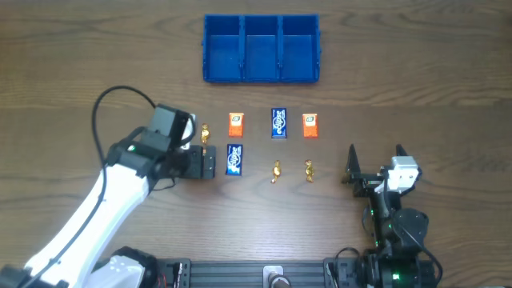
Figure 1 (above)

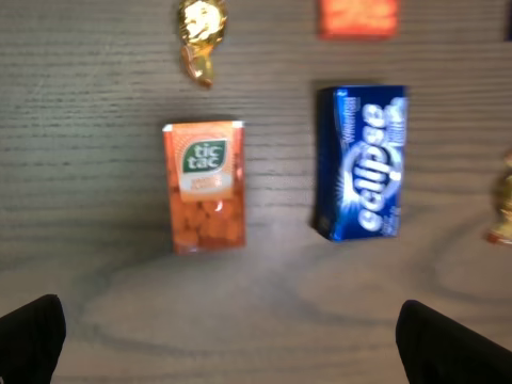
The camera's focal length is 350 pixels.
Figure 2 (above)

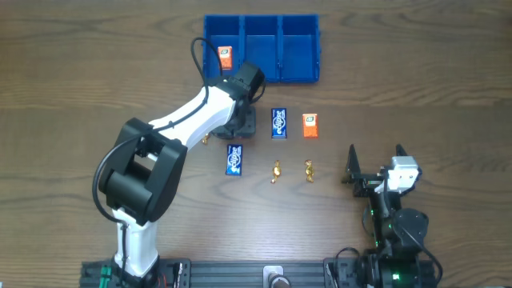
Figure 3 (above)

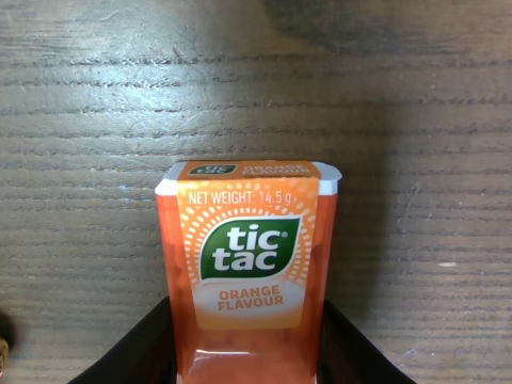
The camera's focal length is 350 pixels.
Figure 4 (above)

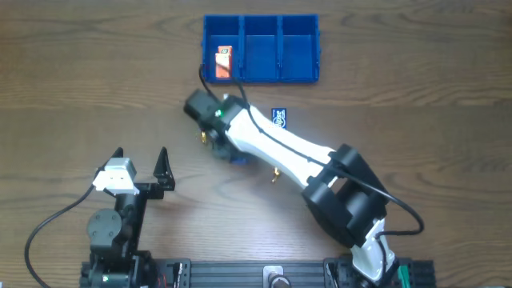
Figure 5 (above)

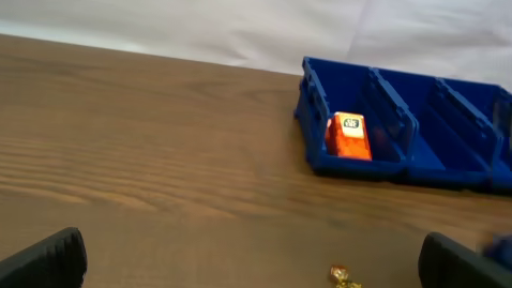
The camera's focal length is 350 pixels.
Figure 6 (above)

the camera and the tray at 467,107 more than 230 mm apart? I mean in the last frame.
yes
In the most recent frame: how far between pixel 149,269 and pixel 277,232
116 mm
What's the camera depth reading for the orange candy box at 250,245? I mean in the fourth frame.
76 mm
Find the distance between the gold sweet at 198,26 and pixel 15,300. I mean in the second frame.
162 mm
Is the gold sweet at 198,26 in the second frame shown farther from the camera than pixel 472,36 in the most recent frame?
no
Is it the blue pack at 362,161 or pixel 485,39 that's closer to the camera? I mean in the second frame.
the blue pack at 362,161
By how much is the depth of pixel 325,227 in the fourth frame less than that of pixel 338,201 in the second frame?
100 mm
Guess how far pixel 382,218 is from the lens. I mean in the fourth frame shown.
89 mm
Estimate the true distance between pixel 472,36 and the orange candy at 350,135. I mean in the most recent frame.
363 mm
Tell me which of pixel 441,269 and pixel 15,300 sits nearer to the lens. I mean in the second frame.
pixel 15,300
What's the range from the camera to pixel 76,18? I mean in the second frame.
150 mm
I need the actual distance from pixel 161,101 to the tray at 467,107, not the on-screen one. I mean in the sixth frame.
391 mm
